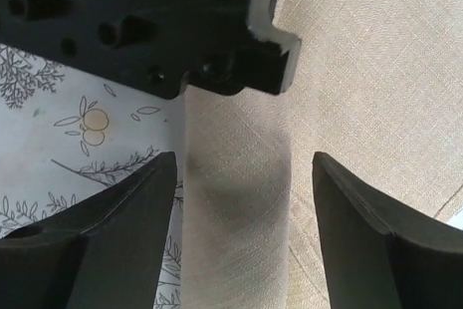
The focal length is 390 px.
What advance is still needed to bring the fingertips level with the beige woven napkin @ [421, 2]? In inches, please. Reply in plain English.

Measured along the approach axis, the fingertips are short of the beige woven napkin by 3.2 in.

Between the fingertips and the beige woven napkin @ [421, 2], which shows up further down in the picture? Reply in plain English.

In the picture, the fingertips appear further down.

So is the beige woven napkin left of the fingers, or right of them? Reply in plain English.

Measured against the claw, the beige woven napkin lies right.

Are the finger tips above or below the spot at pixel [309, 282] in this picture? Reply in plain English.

In the picture, the finger tips are above the spot at pixel [309, 282].

